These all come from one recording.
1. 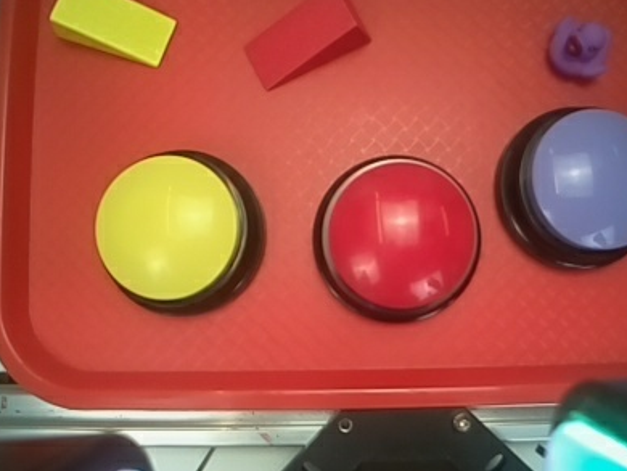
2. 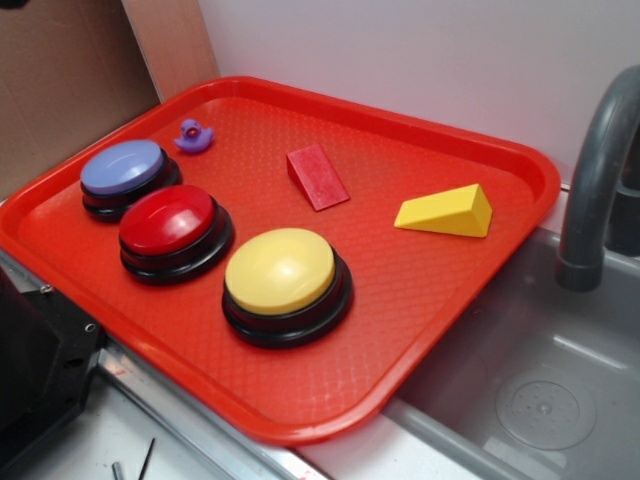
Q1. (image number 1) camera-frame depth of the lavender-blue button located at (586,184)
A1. 10.0 inches

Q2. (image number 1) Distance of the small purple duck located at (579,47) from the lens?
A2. 10.8 inches

